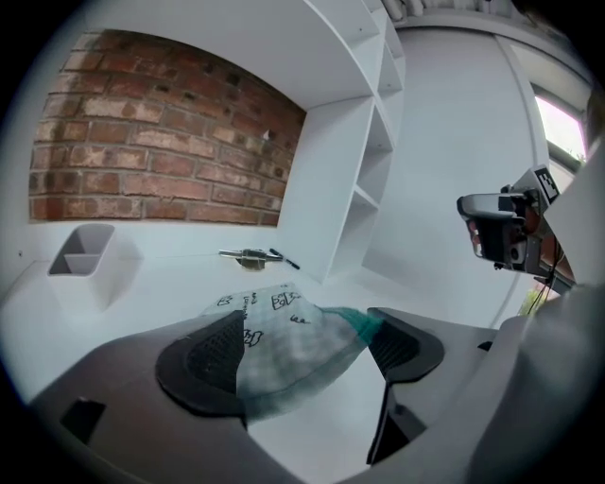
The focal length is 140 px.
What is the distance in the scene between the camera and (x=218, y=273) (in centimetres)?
27.1

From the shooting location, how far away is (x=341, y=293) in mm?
334

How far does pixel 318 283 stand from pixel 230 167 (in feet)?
1.365

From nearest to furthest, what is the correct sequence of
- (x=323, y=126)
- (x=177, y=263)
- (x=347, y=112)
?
(x=177, y=263)
(x=347, y=112)
(x=323, y=126)

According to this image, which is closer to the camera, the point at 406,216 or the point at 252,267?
the point at 252,267

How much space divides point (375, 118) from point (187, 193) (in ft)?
1.852

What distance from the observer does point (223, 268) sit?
293mm

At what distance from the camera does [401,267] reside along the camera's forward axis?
579mm

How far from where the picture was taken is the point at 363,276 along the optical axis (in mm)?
477

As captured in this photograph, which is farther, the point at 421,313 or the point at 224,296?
the point at 421,313

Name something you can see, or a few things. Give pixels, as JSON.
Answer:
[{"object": "pouch", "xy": [294, 351]}]

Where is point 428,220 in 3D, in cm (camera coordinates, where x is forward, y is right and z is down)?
(50.2, 52.3, -8.8)

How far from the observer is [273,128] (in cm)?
41.0

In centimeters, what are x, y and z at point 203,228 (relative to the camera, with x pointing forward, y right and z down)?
(30.4, -25.1, -3.1)

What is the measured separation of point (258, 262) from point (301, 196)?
218 mm

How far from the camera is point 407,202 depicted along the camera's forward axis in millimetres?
543

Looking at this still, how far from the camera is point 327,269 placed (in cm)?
35.2

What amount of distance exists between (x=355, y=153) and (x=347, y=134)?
64mm
